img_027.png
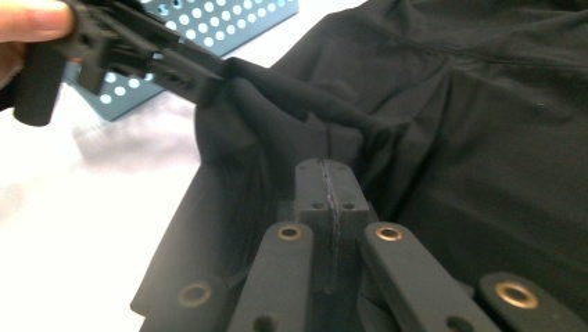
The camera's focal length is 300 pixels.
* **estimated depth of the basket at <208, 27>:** 31.5cm.
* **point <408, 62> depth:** 25.4cm.
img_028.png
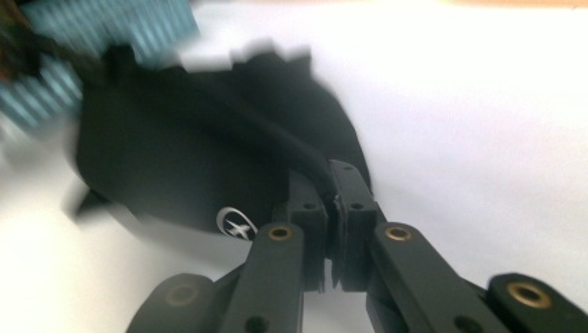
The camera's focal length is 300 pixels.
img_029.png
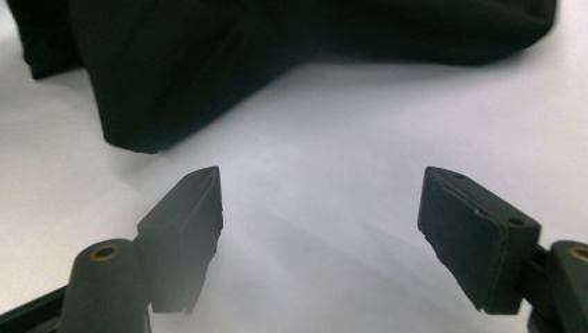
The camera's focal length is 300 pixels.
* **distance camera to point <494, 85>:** 17.3cm.
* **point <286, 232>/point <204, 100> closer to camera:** Point <286, 232>.
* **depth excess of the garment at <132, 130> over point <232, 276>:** 2.5cm.
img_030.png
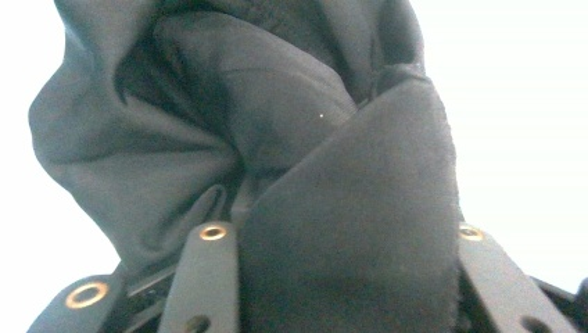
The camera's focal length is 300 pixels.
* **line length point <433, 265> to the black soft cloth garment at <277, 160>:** 5.4cm.
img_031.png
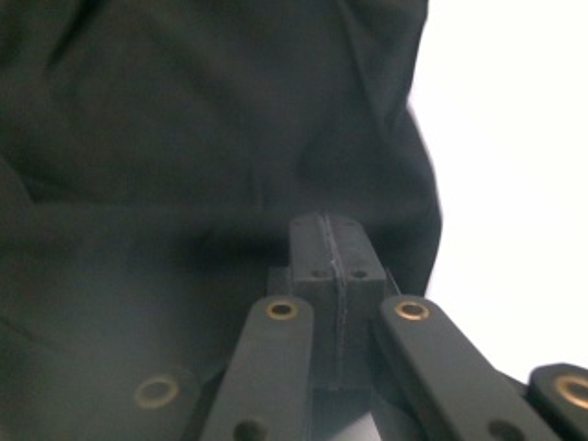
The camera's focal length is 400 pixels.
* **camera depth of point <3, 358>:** 9.9cm.
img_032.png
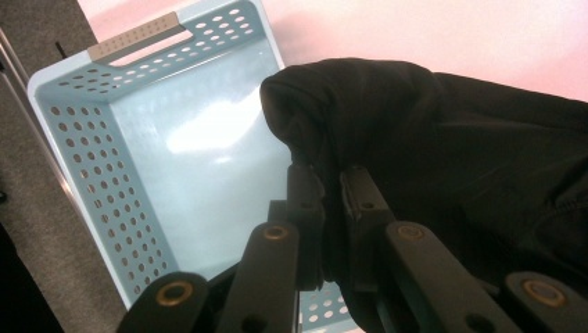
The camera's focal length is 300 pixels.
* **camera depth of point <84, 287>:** 103.9cm.
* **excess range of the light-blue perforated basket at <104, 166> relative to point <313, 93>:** 16.6cm.
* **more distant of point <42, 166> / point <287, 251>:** Point <42, 166>.
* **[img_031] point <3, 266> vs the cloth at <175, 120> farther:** The cloth at <175, 120>.
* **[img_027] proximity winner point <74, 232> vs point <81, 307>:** Point <81, 307>.
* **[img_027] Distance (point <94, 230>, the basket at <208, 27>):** 22.3cm.
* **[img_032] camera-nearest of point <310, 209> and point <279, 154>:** Point <310, 209>.
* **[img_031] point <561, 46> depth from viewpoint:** 17.4cm.
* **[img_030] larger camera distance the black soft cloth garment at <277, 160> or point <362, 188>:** The black soft cloth garment at <277, 160>.
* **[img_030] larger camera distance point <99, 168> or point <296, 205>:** Point <99, 168>.
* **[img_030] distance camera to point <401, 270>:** 6.1cm.
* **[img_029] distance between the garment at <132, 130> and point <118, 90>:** 1.9cm.
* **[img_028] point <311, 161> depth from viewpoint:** 10.9cm.
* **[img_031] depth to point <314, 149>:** 15.0cm.
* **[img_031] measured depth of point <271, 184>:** 14.4cm.
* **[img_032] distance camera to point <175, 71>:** 31.2cm.
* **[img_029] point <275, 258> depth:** 12.2cm.
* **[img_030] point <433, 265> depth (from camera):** 6.1cm.
